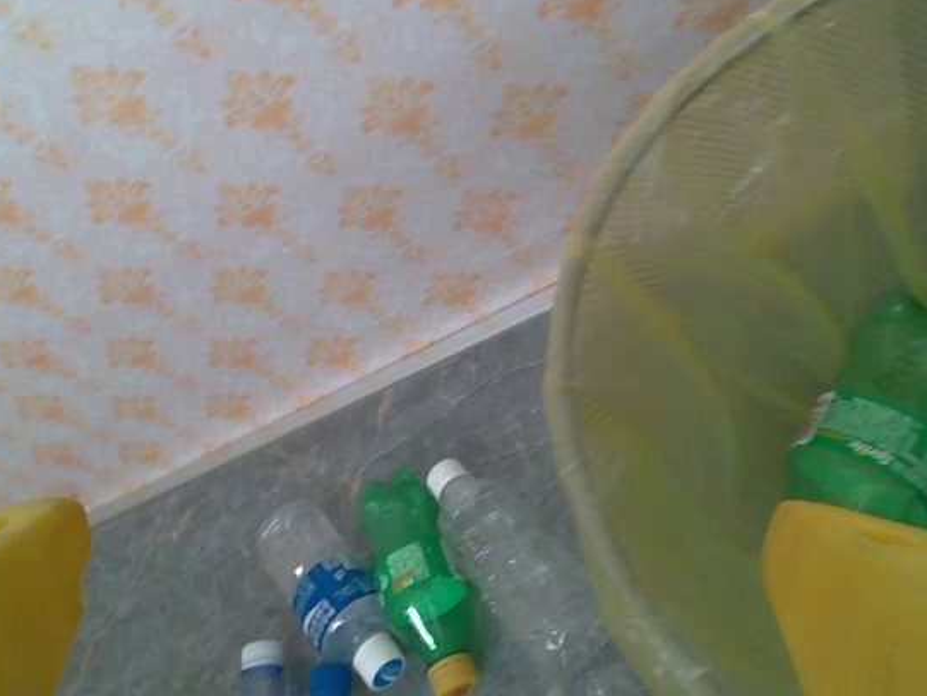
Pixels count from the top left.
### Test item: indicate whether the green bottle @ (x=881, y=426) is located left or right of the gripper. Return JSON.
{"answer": "right"}

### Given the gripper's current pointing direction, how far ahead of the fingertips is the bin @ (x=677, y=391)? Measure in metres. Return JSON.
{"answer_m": 0.13}

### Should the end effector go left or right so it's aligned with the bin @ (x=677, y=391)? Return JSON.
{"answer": "right"}

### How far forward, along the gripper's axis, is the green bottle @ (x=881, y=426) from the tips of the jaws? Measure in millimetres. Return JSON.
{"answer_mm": 170}

